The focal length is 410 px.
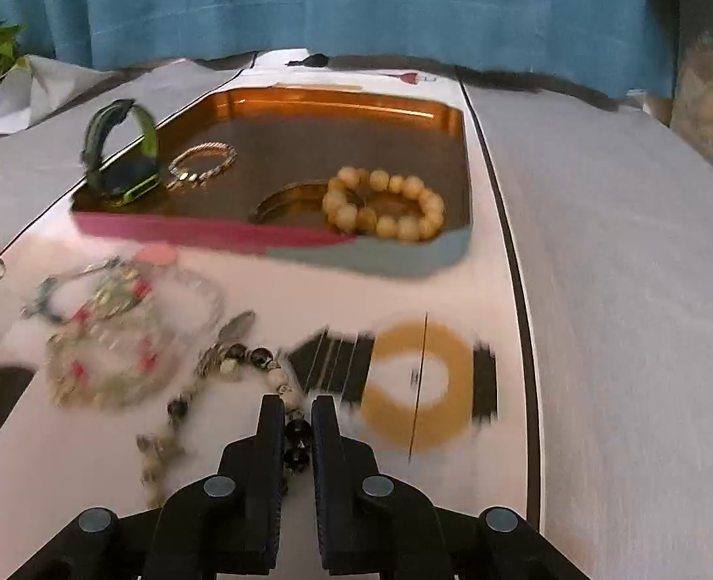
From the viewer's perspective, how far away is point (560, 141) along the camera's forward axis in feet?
1.122

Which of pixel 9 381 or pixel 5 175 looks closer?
pixel 9 381

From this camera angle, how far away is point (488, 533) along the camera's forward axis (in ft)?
0.212

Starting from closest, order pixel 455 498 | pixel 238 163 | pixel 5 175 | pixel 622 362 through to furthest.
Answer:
pixel 455 498, pixel 622 362, pixel 238 163, pixel 5 175

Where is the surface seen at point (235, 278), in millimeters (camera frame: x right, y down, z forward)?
(-56, -5, 182)

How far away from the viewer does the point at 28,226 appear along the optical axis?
22.6cm

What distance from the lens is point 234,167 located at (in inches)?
10.86

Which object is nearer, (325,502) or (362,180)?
(325,502)

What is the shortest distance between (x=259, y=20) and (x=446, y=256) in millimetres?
562

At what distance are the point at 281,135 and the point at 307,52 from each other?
1.156 ft

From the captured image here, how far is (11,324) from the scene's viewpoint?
15.3 centimetres

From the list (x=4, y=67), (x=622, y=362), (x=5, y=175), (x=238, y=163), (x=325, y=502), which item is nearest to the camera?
(x=325, y=502)

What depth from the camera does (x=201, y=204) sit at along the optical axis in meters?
0.235

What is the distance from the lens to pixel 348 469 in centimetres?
8.7

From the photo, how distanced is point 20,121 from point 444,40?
2.196 ft

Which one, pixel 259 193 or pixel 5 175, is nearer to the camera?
pixel 259 193

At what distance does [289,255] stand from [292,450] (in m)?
0.098

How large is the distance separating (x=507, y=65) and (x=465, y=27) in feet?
0.235

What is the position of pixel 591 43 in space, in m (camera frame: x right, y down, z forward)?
(0.348, -0.341, 0.421)

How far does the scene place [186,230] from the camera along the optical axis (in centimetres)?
19.1

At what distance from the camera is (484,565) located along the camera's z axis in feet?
0.198

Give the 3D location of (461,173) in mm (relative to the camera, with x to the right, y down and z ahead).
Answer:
(74, -80, 267)

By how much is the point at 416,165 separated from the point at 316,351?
17.8 cm
